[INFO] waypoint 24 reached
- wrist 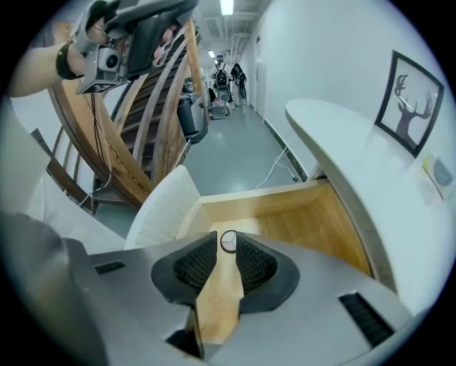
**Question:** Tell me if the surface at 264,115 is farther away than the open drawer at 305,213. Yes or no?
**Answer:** Yes.

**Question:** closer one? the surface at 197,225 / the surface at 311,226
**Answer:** The surface at 197,225.

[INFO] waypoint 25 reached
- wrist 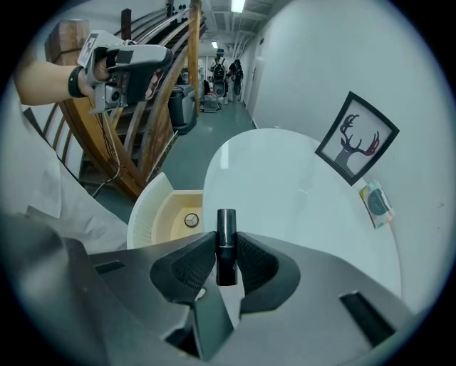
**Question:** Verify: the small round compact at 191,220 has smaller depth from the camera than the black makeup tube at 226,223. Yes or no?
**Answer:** No.

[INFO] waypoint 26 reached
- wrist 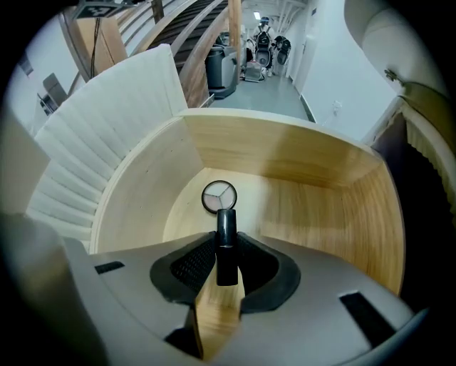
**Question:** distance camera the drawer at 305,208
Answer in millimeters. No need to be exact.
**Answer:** Roughly 144 millimetres.

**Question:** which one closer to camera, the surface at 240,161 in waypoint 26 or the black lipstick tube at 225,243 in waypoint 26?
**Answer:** The black lipstick tube at 225,243 in waypoint 26.

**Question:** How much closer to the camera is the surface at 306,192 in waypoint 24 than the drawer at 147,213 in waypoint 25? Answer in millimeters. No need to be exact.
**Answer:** 29 millimetres.

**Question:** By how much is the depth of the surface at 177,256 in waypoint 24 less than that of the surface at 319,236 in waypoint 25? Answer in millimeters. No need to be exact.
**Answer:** 72 millimetres.

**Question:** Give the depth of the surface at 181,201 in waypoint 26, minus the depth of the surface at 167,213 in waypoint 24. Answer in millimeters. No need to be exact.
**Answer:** 31 millimetres.

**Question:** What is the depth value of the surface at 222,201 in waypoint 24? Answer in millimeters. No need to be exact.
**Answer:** Roughly 191 millimetres.

